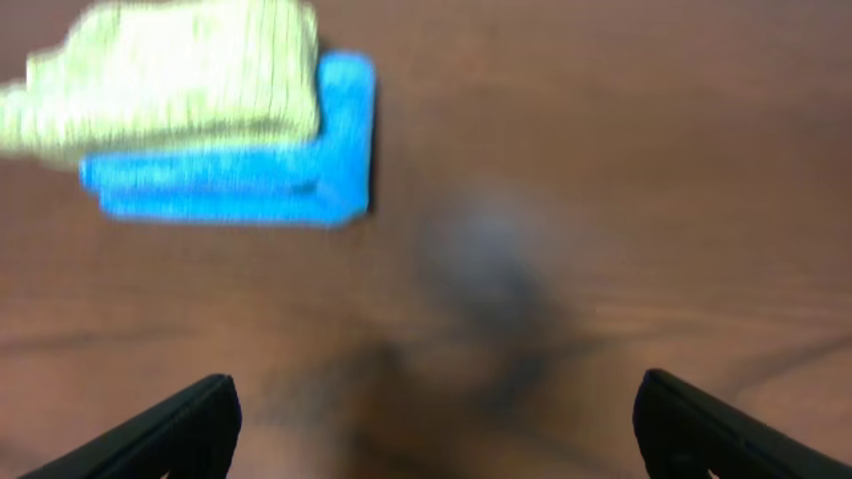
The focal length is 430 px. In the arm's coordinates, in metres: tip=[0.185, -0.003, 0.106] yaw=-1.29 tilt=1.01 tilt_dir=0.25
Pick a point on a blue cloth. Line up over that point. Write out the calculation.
Blue cloth: at (282, 184)
Going straight down, the gripper lands at: (414, 450)
Error right in the picture: about -0.073 m
Error up in the picture: about 0.124 m
Picture right, in the arm's axes = (cos(yaw), sin(yaw)) = (cos(-1.29), sin(-1.29)) = (0.277, -0.961)
Picture up, in the arm's axes = (-sin(yaw), cos(yaw)) = (0.961, 0.277)
Move = error right * picture right + error up * picture up = -0.073 * (0.277, -0.961) + 0.124 * (0.961, 0.277) = (0.099, 0.105) m
New position = tip + move = (0.185, -0.003) + (0.099, 0.105) = (0.284, 0.102) m
Distance to move = sqrt(0.099^2 + 0.105^2) = 0.144 m
Lined up already (within 0.02 m)? 0.144 >= 0.02, so no
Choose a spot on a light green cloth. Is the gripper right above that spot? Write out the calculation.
Light green cloth: at (173, 75)
Going straight down, the gripper lands at: (414, 450)
Error right in the picture: about -0.137 m
Error up in the picture: about 0.177 m
Picture right, in the arm's axes = (cos(yaw), sin(yaw)) = (cos(-1.29), sin(-1.29)) = (0.277, -0.961)
Picture up, in the arm's axes = (-sin(yaw), cos(yaw)) = (0.961, 0.277)
Move = error right * picture right + error up * picture up = -0.137 * (0.277, -0.961) + 0.177 * (0.961, 0.277) = (0.132, 0.181) m
New position = tip + move = (0.185, -0.003) + (0.132, 0.181) = (0.317, 0.178) m
Distance to move = sqrt(0.132^2 + 0.181^2) = 0.224 m
Lined up (within 0.02 m)? 0.224 >= 0.02, so no
